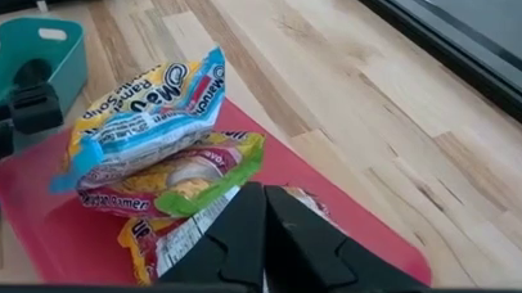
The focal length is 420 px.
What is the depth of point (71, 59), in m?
0.42
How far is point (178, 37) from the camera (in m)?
0.54
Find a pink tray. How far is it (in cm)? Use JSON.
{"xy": [66, 237], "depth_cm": 33.4}
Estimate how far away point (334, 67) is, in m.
0.49
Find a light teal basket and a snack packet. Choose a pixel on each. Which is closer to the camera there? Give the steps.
Light teal basket: at (46, 39), depth: about 47.2 cm
Snack packet: at (169, 190), depth: about 27.1 cm
Depths: 27.1 < 47.2
Closer to the camera: snack packet
